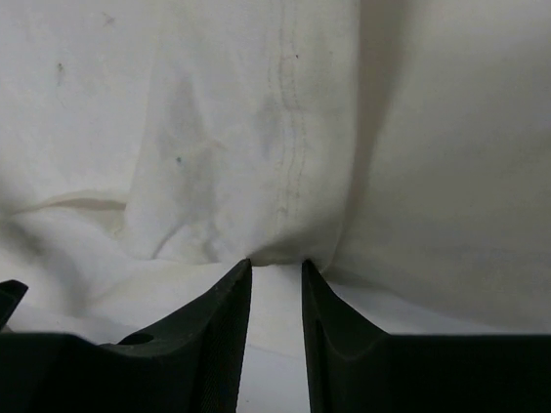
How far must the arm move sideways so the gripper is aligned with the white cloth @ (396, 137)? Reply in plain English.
Something like 1.3 inches to the right.
